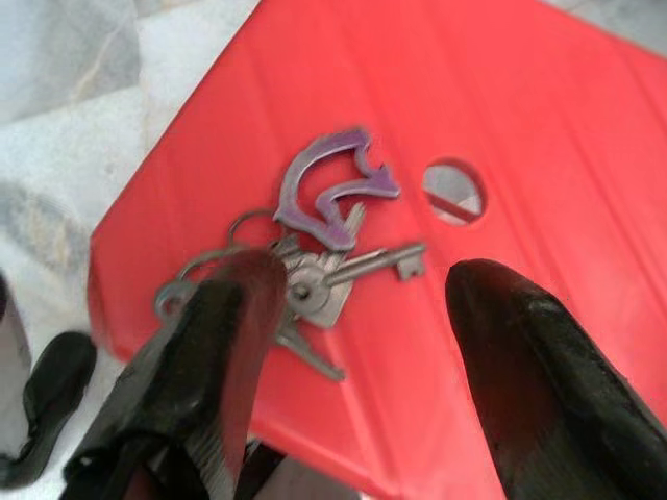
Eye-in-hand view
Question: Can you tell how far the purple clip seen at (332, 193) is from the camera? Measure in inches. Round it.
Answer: approximately 7 in

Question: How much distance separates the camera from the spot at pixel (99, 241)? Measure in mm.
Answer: approximately 178 mm

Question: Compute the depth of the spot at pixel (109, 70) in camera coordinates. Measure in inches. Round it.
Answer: approximately 27 in

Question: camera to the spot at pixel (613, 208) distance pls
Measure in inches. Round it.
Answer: approximately 8 in

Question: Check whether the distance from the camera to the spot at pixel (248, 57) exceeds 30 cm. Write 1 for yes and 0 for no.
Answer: 0

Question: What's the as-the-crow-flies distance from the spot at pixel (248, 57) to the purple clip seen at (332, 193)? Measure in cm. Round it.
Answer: approximately 8 cm

